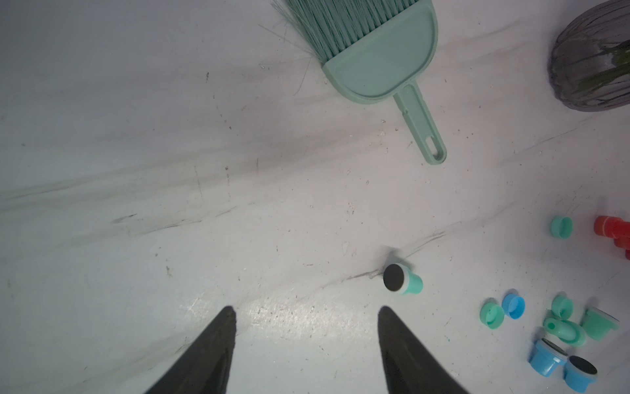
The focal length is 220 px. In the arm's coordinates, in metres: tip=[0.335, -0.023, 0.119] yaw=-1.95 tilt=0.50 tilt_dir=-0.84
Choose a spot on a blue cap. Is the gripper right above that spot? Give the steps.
Blue cap: at (550, 356)
Spot straight below the gripper: (282, 252)
Offset right in the picture ≈ 0.329 m
Offset up in the picture ≈ -0.141 m
Picture right, in the arm's axes = (cos(yaw), sin(yaw)) = (cos(-1.95), sin(-1.95)) = (-0.370, -0.929)
Picture up, in the arm's axes = (-sin(yaw), cos(yaw)) = (0.929, -0.370)
Move = offset right · picture right + offset up · picture up = 0.329 · (-0.370, -0.929) + (-0.141) · (0.929, -0.370) = (-0.253, -0.253) m
Goal = tip + move = (0.335, -0.023) + (-0.253, -0.253) = (0.082, -0.276) m
Distance to move = √((-0.253)² + (-0.253)²) = 0.358 m
Lined up (within 0.02 m)? 0.358 ≥ 0.02, so no
